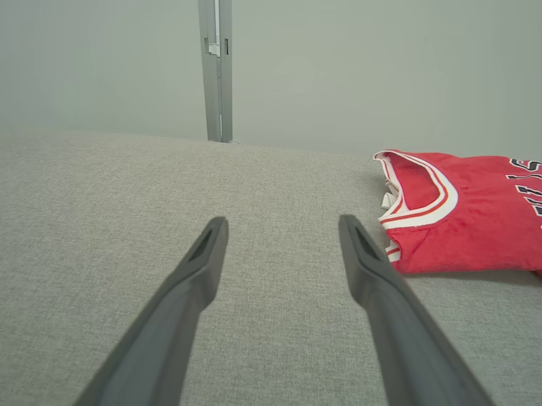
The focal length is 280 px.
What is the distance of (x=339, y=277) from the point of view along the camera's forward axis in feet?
0.790

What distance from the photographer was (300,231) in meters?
0.284

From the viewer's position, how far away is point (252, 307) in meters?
0.213

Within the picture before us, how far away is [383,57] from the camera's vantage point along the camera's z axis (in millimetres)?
664

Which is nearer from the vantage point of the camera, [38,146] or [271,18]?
[38,146]

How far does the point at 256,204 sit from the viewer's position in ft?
1.031

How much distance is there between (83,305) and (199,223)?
117mm

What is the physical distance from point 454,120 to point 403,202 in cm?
59.2

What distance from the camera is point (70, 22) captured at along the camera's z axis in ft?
2.183

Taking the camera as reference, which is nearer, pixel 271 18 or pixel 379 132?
pixel 271 18

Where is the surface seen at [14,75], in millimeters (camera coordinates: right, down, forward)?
(-707, -353, 744)

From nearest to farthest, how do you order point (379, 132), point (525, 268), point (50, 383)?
point (50, 383), point (525, 268), point (379, 132)

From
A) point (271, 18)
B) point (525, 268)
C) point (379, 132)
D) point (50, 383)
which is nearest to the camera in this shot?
point (50, 383)

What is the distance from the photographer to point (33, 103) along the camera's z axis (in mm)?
784

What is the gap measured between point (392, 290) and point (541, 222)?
0.928 feet

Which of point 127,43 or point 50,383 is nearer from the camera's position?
point 50,383

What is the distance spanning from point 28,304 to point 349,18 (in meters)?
0.743

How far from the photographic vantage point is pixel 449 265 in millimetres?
241

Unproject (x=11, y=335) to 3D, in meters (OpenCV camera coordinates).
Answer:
(-0.177, 0.090, 0.184)

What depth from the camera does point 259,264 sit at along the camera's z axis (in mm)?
245

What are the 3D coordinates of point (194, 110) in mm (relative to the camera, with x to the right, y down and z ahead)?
(-210, -255, 769)

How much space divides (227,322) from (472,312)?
0.197 meters

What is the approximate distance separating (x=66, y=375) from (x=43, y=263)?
0.103m
